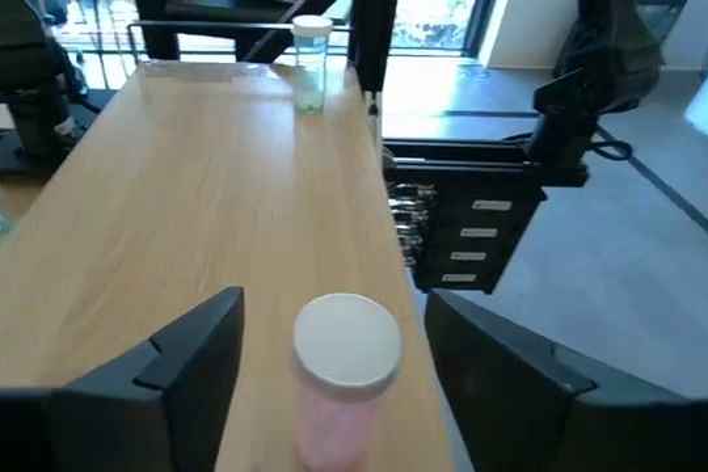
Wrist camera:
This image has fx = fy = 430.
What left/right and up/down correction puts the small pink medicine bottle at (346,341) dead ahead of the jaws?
right 0.2 cm and down 0.2 cm
